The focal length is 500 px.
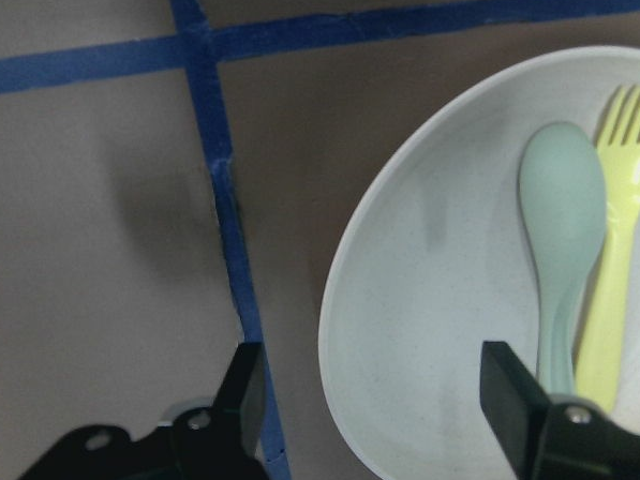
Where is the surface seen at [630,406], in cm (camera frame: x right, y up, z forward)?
(15.6, -8.4, 24.5)

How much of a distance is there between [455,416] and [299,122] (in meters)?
0.15

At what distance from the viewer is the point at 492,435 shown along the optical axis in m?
0.24

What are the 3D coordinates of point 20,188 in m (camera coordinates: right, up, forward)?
(-0.098, 0.017, 0.168)

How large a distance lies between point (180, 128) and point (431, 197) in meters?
0.10

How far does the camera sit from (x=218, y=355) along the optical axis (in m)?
0.20

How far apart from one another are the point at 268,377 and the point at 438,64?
0.466ft

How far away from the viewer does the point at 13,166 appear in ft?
0.54

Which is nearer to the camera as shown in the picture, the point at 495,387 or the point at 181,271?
the point at 495,387

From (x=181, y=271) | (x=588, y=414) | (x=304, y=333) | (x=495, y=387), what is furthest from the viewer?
(x=304, y=333)

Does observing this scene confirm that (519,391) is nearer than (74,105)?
Yes

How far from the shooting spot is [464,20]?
17.8 cm

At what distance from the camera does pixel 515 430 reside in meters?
0.12

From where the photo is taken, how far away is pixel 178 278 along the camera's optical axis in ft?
0.62

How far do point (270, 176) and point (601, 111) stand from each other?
0.427ft

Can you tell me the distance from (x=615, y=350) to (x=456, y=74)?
0.490 feet

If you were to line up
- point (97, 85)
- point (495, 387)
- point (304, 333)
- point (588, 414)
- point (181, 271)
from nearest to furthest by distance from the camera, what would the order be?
1. point (588, 414)
2. point (495, 387)
3. point (97, 85)
4. point (181, 271)
5. point (304, 333)

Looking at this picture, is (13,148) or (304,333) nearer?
(13,148)

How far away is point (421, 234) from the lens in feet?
0.66

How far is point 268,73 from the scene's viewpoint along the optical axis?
0.17 meters

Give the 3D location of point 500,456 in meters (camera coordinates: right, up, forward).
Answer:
(0.088, -0.106, 0.241)

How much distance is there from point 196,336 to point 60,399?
0.06 m

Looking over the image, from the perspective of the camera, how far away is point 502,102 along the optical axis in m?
0.18
